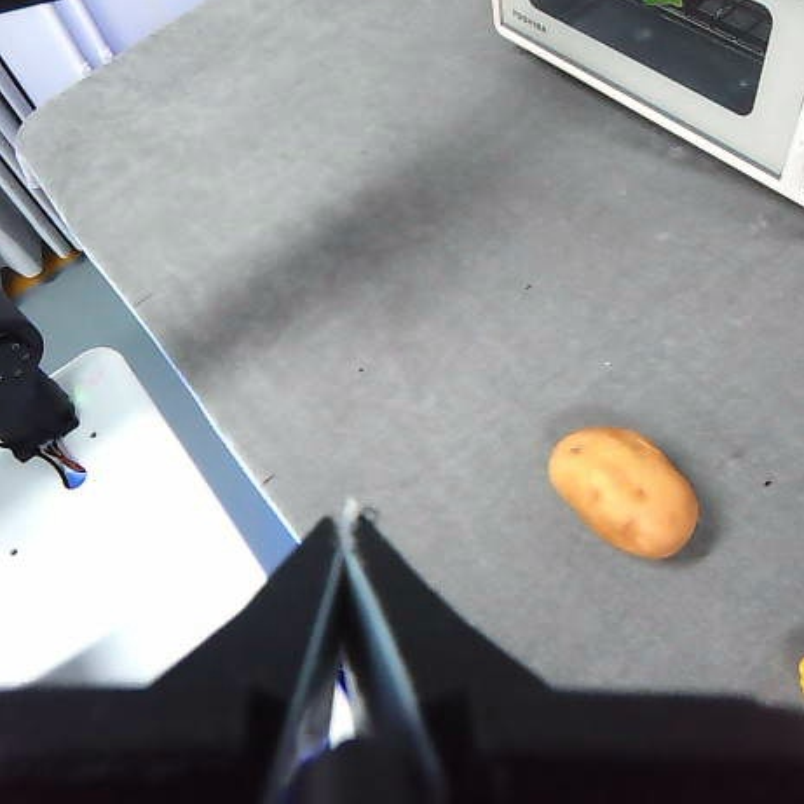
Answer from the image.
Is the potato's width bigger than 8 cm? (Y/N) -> N.
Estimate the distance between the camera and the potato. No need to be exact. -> Roughly 46 cm.
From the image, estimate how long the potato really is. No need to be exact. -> Roughly 9 cm.
